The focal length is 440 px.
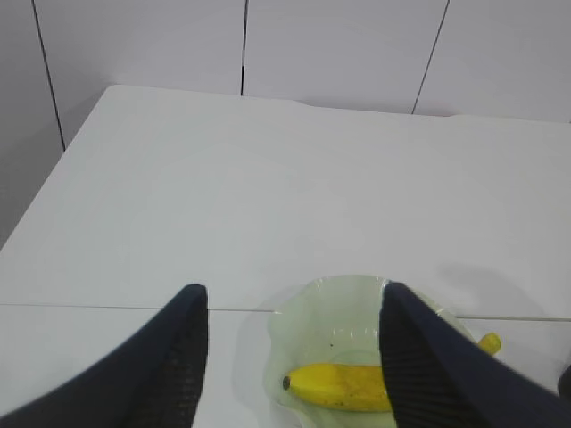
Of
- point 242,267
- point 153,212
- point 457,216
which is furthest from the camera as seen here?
point 457,216

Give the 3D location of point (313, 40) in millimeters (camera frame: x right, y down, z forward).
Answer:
(55, -319, 887)

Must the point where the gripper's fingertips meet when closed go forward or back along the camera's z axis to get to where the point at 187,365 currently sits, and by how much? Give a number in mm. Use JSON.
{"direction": "back", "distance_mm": 22}

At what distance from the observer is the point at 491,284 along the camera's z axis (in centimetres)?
58.1

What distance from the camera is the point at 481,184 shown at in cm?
78.2

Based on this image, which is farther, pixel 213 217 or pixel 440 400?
pixel 213 217

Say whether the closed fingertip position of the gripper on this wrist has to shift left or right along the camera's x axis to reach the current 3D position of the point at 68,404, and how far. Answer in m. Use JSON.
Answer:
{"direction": "left", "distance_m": 0.035}

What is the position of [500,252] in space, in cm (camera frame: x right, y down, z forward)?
(30.9, 7.7, 63.7)

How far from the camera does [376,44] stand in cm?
90.3

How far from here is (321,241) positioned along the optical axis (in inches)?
23.94

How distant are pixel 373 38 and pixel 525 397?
0.91m

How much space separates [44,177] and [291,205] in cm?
69.3

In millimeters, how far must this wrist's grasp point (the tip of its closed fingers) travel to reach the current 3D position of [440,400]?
49

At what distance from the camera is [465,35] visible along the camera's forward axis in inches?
35.57

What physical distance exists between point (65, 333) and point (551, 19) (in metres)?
1.01

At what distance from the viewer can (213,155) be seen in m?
0.75

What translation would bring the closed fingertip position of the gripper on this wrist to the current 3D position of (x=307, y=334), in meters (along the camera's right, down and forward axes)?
(0.020, 0.111, 0.342)

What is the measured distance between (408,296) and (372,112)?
902mm

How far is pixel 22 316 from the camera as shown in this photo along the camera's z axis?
45.9 centimetres

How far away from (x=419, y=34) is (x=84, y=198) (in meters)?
0.70

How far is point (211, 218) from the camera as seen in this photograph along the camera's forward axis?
0.62 m

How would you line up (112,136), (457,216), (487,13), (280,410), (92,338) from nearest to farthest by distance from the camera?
(280,410) < (92,338) < (457,216) < (112,136) < (487,13)

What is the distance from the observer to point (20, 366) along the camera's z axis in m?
0.42

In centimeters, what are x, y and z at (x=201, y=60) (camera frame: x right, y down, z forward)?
(-17.3, -28.2, 89.5)

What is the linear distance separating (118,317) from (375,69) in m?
0.72

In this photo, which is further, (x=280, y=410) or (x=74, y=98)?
(x=74, y=98)
